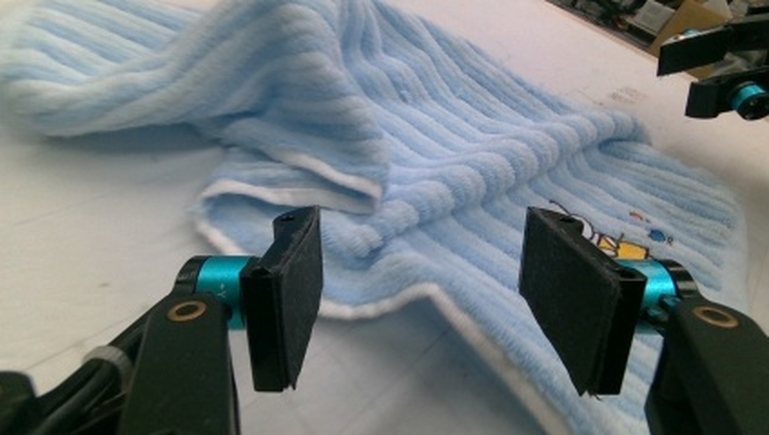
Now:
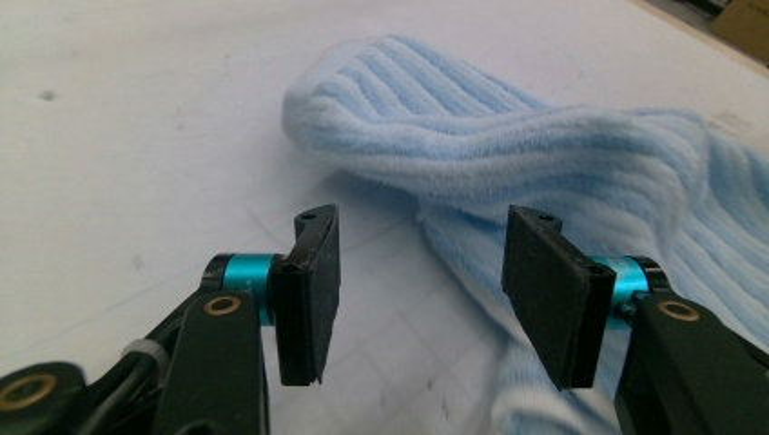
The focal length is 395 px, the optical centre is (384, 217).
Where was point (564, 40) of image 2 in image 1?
[497, 33]
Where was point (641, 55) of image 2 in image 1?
[561, 46]
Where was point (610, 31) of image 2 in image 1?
[536, 29]
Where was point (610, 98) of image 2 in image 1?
[533, 73]
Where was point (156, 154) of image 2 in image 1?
hidden
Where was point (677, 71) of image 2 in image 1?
[590, 58]
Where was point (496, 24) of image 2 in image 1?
[439, 19]
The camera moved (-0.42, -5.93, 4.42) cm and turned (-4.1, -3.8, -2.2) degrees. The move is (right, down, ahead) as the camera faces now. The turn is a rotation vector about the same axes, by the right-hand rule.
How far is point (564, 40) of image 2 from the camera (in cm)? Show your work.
Match in image 1: (497, 33)
Lens distortion: small
Without the rotation = (497, 33) rotated by (4.1, 3.8, 2.2) degrees = (539, -2)
Disparity in y = -2 - 40 = -42 px
Pixels from centre = -2 - 217 = -219 px
Depth = (focal length · move down - pixels from centre · move ahead) / disparity = (395 · (-5.93) - (-219) · 4.42) / (-42) = (-2342.35 - (-967.98)) / (-42) = -1374.37 / (-42) = 32.7 cm
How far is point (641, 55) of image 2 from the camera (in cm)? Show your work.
Match in image 1: (561, 46)
Lens distortion: small
Without the rotation = (561, 46) rotated by (4.1, 3.8, 2.2) degrees = (608, 13)
Disparity in y = 13 - 55 = -42 px
Pixels from centre = 13 - 217 = -204 px
Depth = (focal length · move down - pixels from centre · move ahead) / disparity = (395 · (-5.93) - (-204) · 4.42) / (-42) = (-2342.35 - (-901.68)) / (-42) = -1440.67 / (-42) = 34.3 cm
